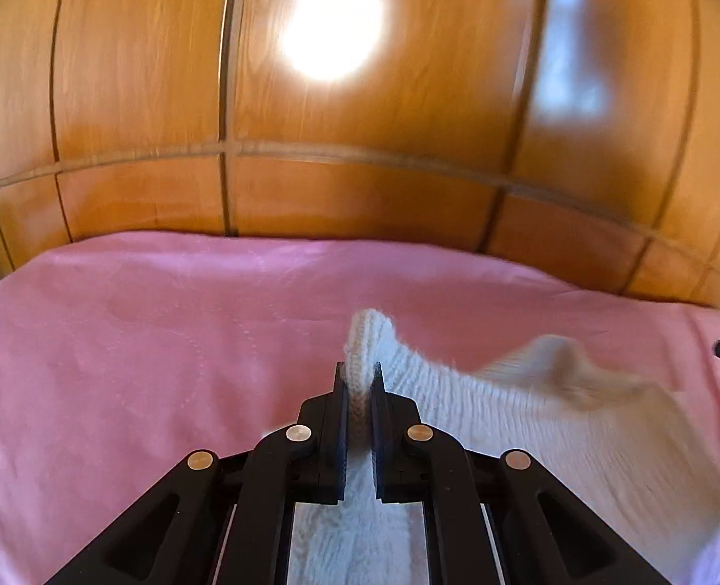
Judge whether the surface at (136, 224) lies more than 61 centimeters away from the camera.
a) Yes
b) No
b)
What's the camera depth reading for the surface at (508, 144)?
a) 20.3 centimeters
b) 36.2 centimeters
b)
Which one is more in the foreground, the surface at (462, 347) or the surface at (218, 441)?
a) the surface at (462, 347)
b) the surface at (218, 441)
b)
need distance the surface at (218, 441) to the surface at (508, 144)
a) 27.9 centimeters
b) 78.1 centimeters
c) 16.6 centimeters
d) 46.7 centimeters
d)
